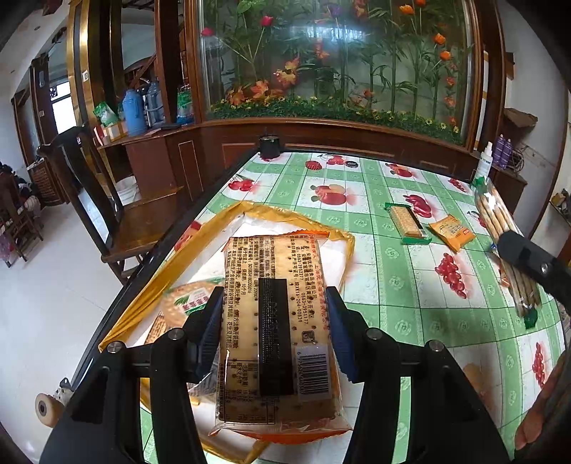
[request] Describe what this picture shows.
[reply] A black gripper holds a clear pack of crackers over a table with a green-and-white checked, fruit-print cloth, where an open yellow bag and smaller snack packs lie, with a wooden chair and a plant-filled glass panel behind.
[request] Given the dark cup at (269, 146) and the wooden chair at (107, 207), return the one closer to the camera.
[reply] the dark cup
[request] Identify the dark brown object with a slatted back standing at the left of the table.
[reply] It is a wooden chair.
